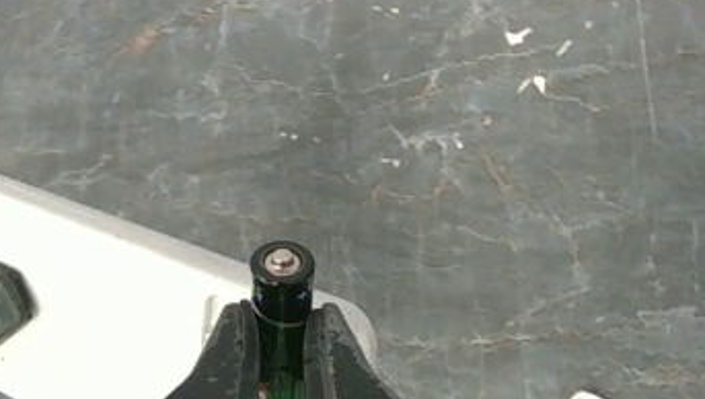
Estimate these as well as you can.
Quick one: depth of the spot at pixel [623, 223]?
34.8 centimeters

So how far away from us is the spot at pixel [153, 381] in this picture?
19.4 centimeters

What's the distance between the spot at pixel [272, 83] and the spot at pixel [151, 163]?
8.7 centimeters

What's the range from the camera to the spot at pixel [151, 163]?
48.9 centimeters

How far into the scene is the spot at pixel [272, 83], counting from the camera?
45.6 centimeters

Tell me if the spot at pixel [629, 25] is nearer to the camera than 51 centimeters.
yes

